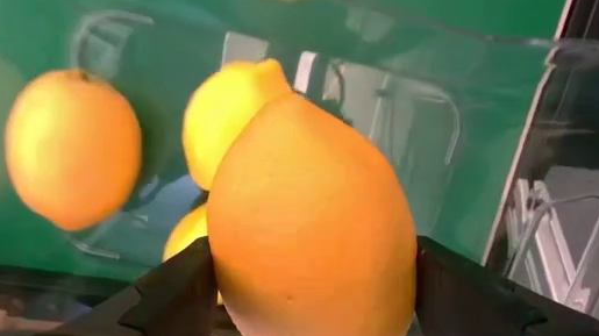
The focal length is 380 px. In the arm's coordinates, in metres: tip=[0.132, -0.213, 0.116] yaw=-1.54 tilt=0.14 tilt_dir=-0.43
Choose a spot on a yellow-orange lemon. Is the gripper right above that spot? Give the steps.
Yellow-orange lemon: pixel (313, 247)
Going straight down, the gripper lands at: (315, 257)
Offset right in the picture ≈ -0.005 m
Offset up in the picture ≈ 0.012 m
Picture right, in the arm's axes = (cos(yaw), sin(yaw)) = (cos(-1.54), sin(-1.54)) = (0.031, -1.000)
Picture up, in the arm's axes = (-sin(yaw), cos(yaw)) = (1.000, 0.031)
Move = offset right · picture right + offset up · picture up = -0.005 · (0.031, -1.000) + 0.012 · (1.000, 0.031) = (0.012, 0.005) m
Goal = tip + move = (0.132, -0.213) + (0.012, 0.005) = (0.144, -0.208) m
Length of the move = √(0.012² + 0.005²) = 0.013 m
Lined up (within 0.02 m)? 0.013 < 0.02, so yes
